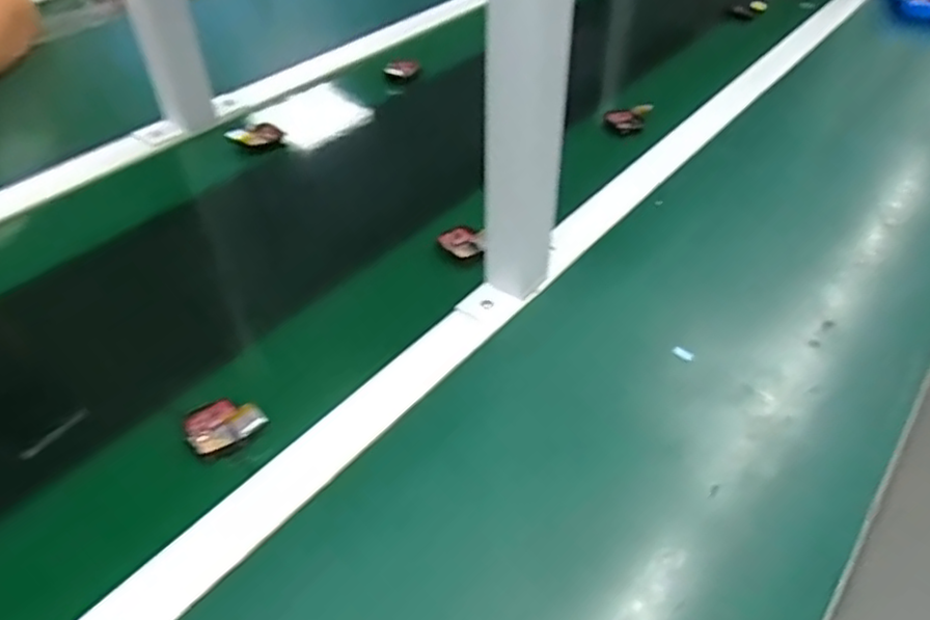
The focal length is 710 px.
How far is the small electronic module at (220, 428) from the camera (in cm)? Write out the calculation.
Edges: (186, 442), (261, 409)
Real size ≈ 5.6 cm
Apparent size = √((261 - 186)² + (442 - 409)²) = 82 px
Distance from the camera = focal length · real size / apparent size = 710 · 5.6 / 82 = 48.5 cm
